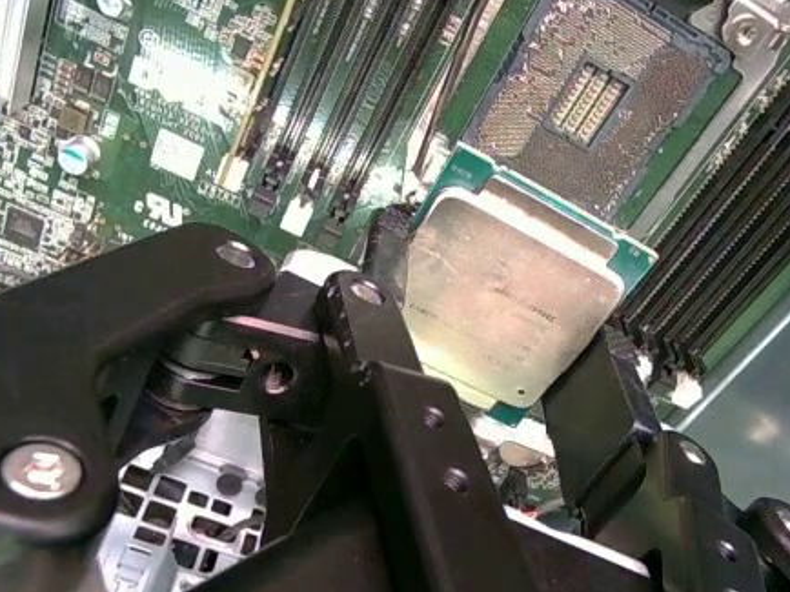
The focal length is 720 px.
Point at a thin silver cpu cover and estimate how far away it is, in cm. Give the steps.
Location: (510, 290)
Edge pixels: (418, 229), (578, 353)
Size in the image = sqrt((578 - 418)**2 + (353 - 229)**2) = 202 px
Actual size ~ 4.3 cm
Distance from the camera = focal length * actual size / size in the image = 720 * 4.3 / 202 = 15.3 cm
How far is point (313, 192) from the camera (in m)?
0.207
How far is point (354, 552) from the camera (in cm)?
7.4
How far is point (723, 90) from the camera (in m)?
0.192
